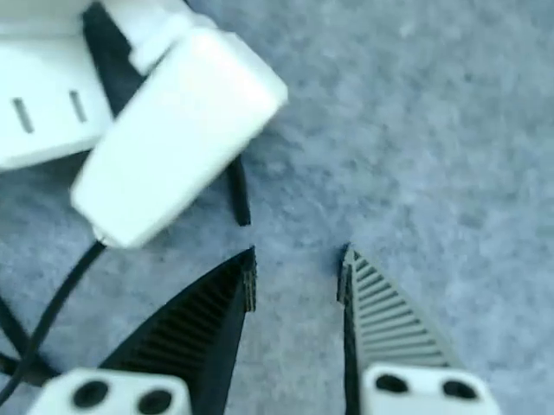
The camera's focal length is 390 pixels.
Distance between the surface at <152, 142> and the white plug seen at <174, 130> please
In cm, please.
0.5 cm

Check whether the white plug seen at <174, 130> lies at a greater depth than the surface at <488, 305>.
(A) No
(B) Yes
(A)

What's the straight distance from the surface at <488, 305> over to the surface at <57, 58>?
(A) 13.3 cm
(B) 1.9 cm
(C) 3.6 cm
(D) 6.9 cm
(A)

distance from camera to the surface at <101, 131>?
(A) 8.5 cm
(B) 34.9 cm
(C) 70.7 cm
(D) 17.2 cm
(A)

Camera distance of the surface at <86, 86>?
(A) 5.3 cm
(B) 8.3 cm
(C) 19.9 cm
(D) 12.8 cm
(B)

